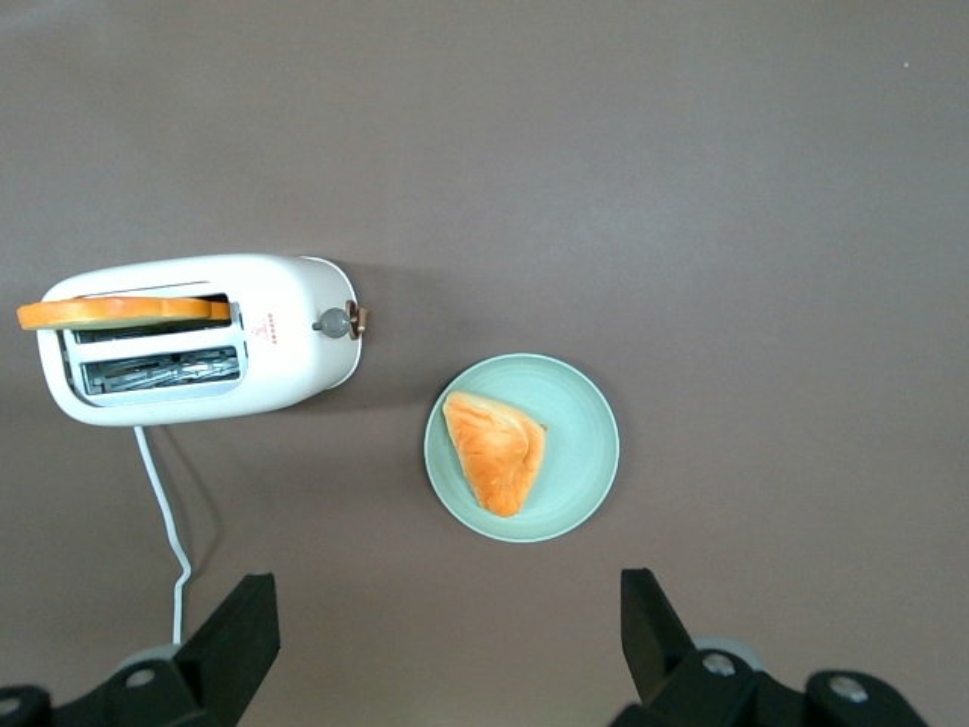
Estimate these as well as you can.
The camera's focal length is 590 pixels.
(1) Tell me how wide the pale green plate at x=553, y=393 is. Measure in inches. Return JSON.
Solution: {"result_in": 7.9}
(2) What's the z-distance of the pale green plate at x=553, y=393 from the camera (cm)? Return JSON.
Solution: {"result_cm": 60.4}
